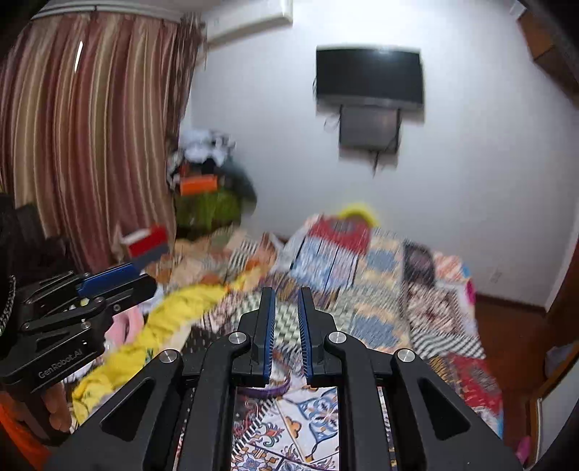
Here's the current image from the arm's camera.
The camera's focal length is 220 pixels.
Query: In terms of depth, which comes first from the camera: the spot at pixel x=227, y=145 or the spot at pixel x=283, y=250?
Result: spot at pixel x=283, y=250
Query: In terms of depth, which comes first from the camera: the spot at pixel x=406, y=255 or the spot at pixel x=228, y=198?
Result: spot at pixel x=406, y=255
Query: In terms of depth, which comes first from the camera: the spot at pixel x=293, y=50 or the spot at pixel x=429, y=83?
Result: spot at pixel x=429, y=83
Query: In three-dimensional space, how far apart are the spot at pixel x=293, y=50 and the spot at pixel x=109, y=233? I need it in m. Number only.
Result: 2.00
